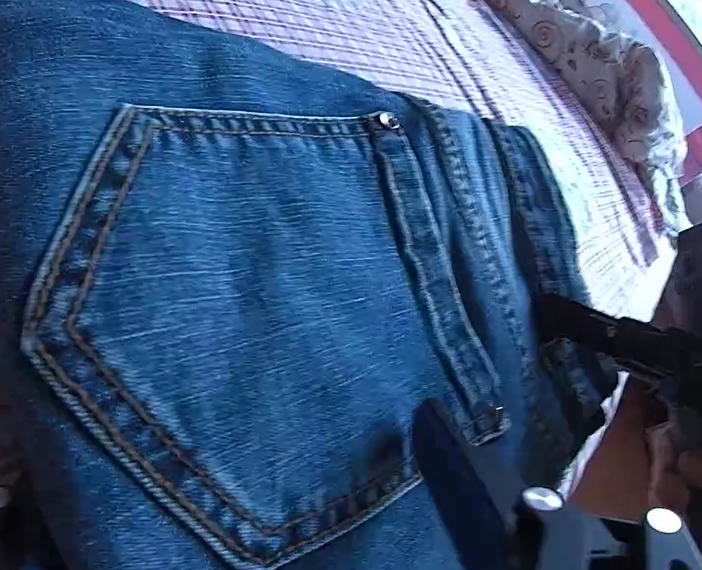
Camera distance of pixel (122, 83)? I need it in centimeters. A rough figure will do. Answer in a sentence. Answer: That's 9 centimeters.
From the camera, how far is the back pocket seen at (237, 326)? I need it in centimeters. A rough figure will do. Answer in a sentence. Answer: I'd estimate 10 centimeters.
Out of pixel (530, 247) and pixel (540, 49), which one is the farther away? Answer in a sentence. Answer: My answer is pixel (540, 49).
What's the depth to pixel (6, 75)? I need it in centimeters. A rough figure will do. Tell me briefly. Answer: Close to 7 centimeters.
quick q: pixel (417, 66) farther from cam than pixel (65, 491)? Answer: yes
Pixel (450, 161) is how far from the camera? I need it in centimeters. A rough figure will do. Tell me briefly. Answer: Around 18 centimeters.
